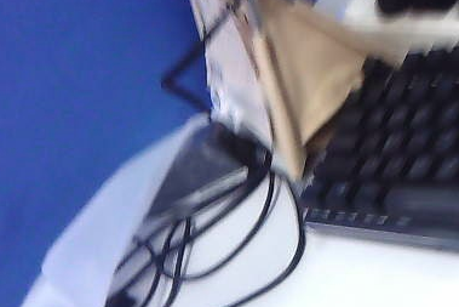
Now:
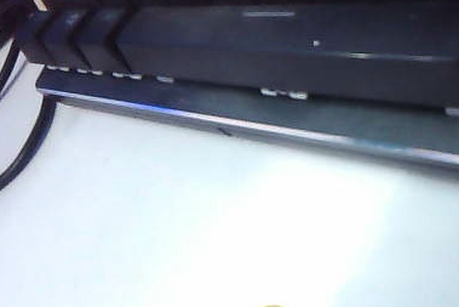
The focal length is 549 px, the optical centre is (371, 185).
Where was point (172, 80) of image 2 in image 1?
[409, 220]
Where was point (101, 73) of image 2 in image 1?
[356, 214]
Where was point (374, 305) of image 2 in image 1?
out of view
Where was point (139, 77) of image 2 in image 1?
[386, 220]
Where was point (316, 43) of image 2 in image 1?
out of view
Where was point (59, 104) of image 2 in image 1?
[310, 235]
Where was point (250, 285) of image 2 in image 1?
out of view
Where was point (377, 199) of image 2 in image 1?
out of view
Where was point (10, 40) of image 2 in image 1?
[257, 194]
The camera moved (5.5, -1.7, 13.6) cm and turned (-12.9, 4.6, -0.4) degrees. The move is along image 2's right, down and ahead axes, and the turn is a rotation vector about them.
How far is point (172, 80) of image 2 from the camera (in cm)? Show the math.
Match in image 1: (409, 220)
Lens distortion: small
Without the rotation = (409, 220) rotated by (12.9, -4.6, 0.4) degrees = (365, 96)
Disparity in x = 365 − 172 = 193 px
Pixels from centre = 365 − 371 = -6 px
Depth = (focal length × move right − pixels from centre × move ahead) ÷ disparity = (549 × 5.5 − (-6) × 13.6) ÷ 193 = (3019.5 − (-81.6)) ÷ 193 = 3101.1 ÷ 193 = 16.1 cm
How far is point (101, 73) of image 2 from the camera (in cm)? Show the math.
Match in image 1: (356, 214)
Lens distortion: small
Without the rotation = (356, 214) rotated by (12.9, -4.6, 0.4) degrees = (311, 89)
Disparity in x = 311 − 101 = 210 px
Pixels from centre = 311 − 371 = -60 px
Depth = (focal length × move right − pixels from centre × move ahead) ÷ disparity = (549 × 5.5 − (-60) × 13.6) ÷ 210 = (3019.5 − (-816)) ÷ 210 = 3835.5 ÷ 210 = 18.3 cm
